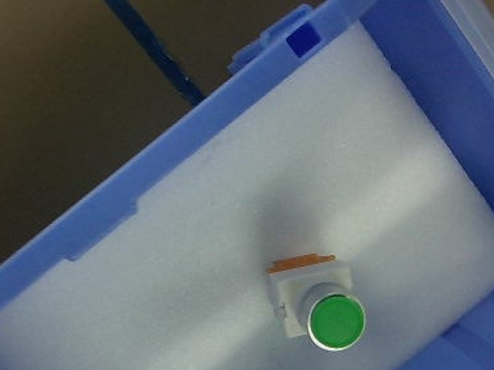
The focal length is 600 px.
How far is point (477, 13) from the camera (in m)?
0.266
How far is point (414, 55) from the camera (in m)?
0.313
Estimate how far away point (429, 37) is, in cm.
29.1
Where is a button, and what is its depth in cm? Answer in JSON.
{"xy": [327, 315], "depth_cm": 31.0}
